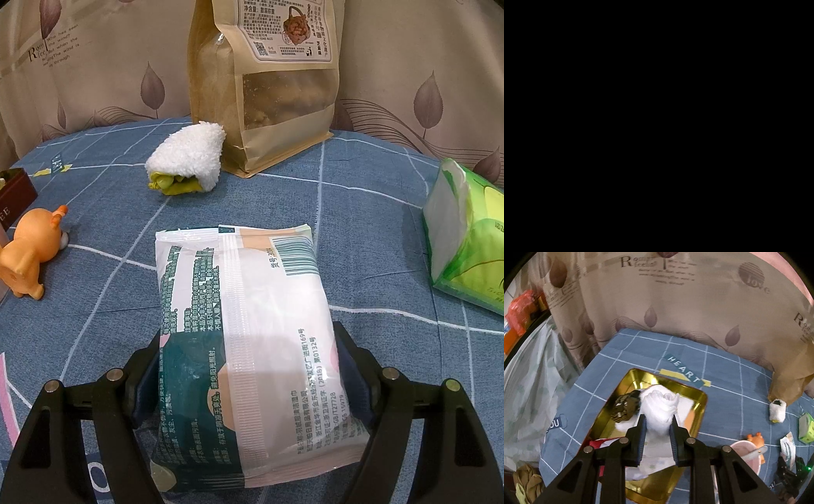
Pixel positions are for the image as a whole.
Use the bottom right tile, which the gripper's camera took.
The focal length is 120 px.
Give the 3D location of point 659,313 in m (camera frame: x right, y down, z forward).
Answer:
(0.006, -0.236, 0.337)

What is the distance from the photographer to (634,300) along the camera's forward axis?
0.32 meters

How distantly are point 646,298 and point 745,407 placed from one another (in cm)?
43.1

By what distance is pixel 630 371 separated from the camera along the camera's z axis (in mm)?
255

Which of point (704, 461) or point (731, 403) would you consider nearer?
point (704, 461)

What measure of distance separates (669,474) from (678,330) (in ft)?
1.33

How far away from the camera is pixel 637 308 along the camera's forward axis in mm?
343

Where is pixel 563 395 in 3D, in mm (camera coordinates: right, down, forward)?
(-530, 53, 522)

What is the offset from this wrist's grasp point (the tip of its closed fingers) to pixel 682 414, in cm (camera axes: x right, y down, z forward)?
(3.7, 0.7, 3.8)

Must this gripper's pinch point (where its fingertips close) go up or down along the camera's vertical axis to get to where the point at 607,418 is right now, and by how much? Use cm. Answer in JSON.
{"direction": "down", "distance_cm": 3.4}

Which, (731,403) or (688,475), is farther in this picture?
(731,403)

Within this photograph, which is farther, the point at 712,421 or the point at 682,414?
the point at 712,421

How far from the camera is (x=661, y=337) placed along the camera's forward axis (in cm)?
39.0

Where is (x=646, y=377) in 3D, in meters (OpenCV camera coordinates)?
(-0.022, -0.018, 0.266)

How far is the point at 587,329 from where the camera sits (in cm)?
48.1

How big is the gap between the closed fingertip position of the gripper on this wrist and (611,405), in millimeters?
135

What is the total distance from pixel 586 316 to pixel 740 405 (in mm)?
688

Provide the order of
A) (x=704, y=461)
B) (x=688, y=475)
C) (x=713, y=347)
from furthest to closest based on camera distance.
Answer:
1. (x=713, y=347)
2. (x=688, y=475)
3. (x=704, y=461)

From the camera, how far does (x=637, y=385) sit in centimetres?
28.3

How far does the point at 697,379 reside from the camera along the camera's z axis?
0.973ft

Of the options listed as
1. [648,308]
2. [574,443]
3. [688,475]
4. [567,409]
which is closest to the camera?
[688,475]

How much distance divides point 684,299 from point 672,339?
0.14 m

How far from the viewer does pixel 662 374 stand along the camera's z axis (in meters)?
0.31

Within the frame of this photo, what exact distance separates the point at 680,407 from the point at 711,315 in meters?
0.30

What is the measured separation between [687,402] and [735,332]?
0.997 ft

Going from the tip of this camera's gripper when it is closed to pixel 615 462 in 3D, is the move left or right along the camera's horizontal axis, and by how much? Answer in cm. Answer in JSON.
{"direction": "left", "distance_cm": 2.4}

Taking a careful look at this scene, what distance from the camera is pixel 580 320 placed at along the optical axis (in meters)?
0.41
